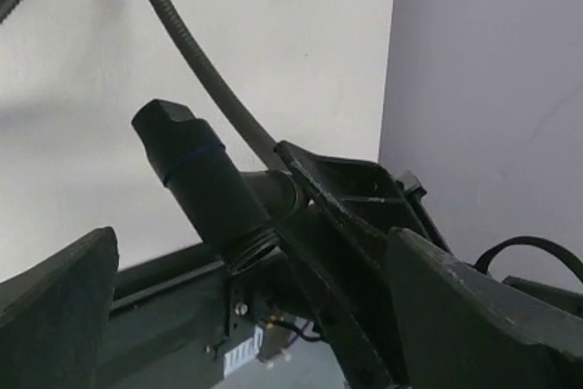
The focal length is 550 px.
Need to know how long the black cylindrical end fitting at (190, 161) is before moving on.
[1] 12.1 centimetres
[2] 5.6 centimetres
[3] 25.9 centimetres
[2] 5.6 centimetres

Would a 3.6 centimetres slot accommodate the black cylindrical end fitting at (190, 161) widthwise?
[1] No
[2] Yes
[2] Yes

